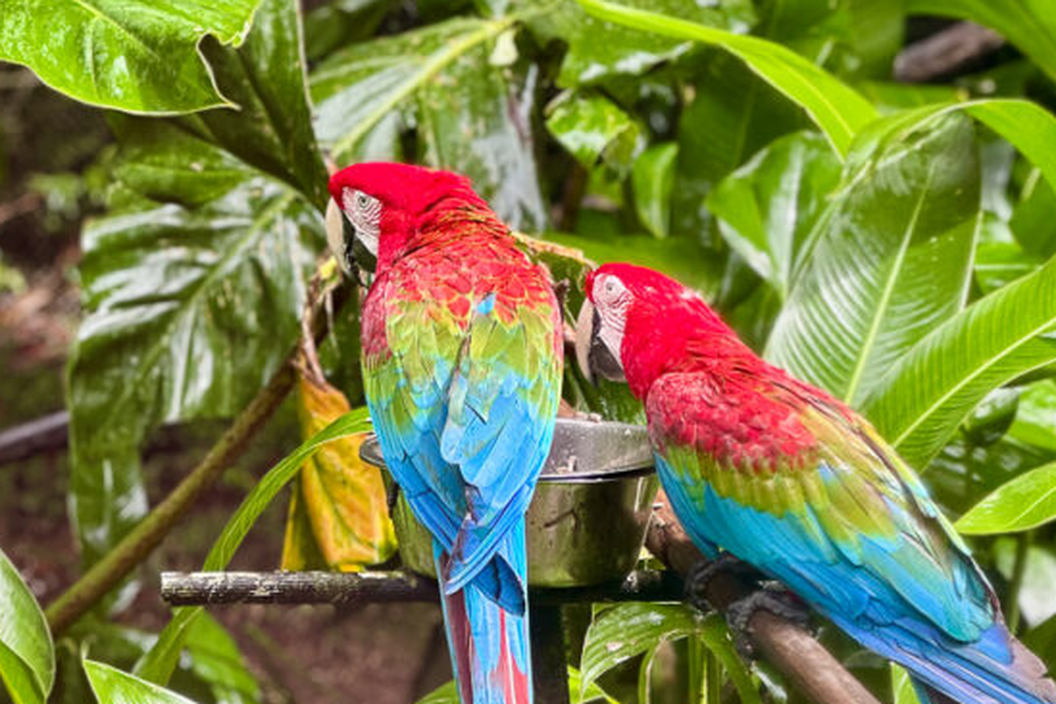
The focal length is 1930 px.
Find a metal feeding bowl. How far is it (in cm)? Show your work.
Location: (568, 504)
Opposite edges: (399, 545), (654, 485)
Apparent size = sqrt((654 - 399)**2 + (545 - 485)**2) = 262 px
Actual size ~ 22.1 cm
Distance from the camera = focal length * actual size / apparent size = 1930 * 22.1 / 262 = 162.8 cm
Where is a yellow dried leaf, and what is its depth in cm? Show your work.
Location: (333, 495)
Opposite edges: (320, 379), (345, 570)
Apparent size = sqrt((345 - 320)**2 + (570 - 379)**2) = 193 px
Actual size ~ 19.6 cm
Distance from the camera = focal length * actual size / apparent size = 1930 * 19.6 / 193 = 196.0 cm
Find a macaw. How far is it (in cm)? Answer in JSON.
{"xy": [470, 477], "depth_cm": 155.2}
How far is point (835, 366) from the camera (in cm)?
213.8
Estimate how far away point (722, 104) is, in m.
2.73
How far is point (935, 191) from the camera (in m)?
2.15
